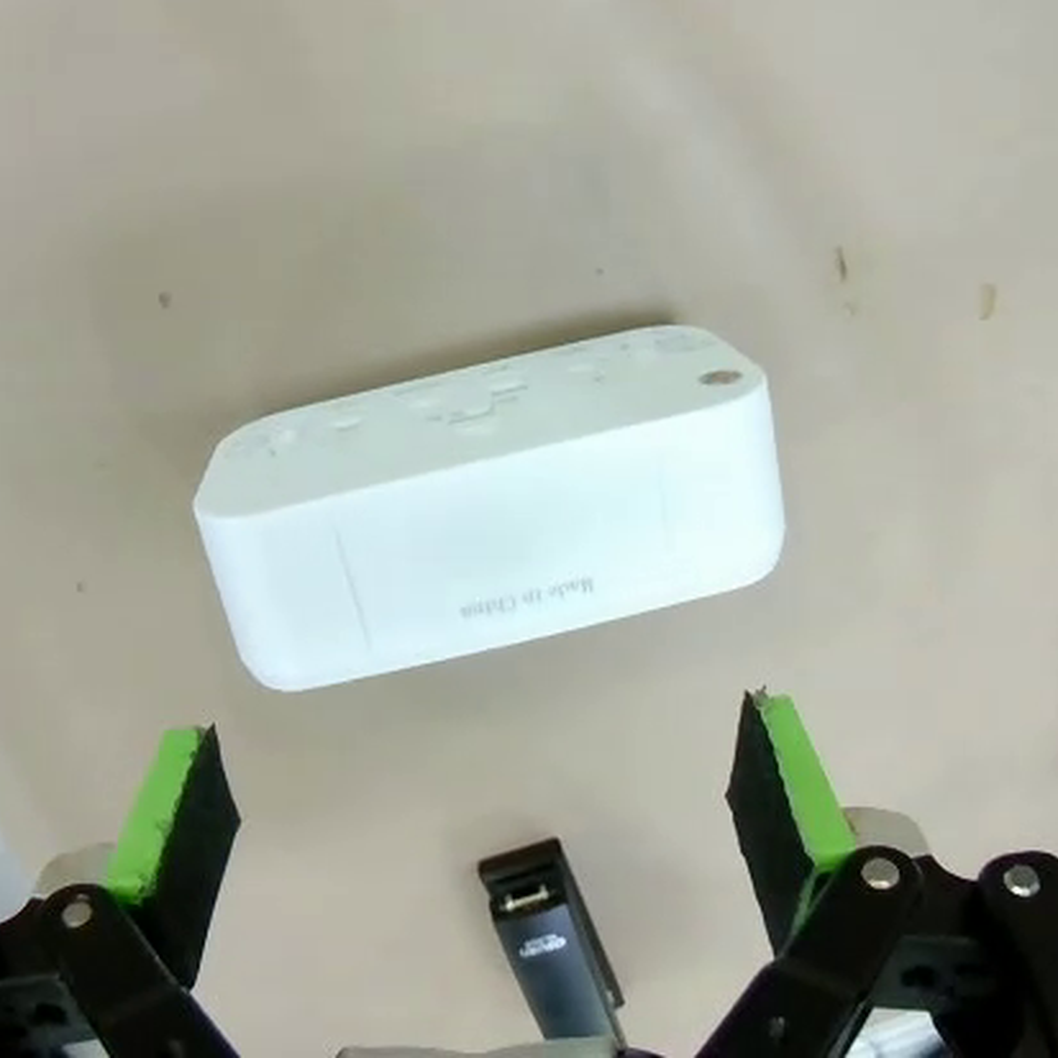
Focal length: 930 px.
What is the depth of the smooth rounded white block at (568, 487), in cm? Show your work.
Physical span ≈ 12.9 cm
Opposite edges: (213, 572), (774, 438)
Span in pixels = √((774 - 213)² + (572 - 438)²) = 577 px
Depth = focal length · physical span / span in pixels = 930 · 12.9 / 577 = 20.8 cm
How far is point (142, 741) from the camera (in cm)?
30.3
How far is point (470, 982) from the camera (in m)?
0.358
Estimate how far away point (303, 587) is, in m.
0.202
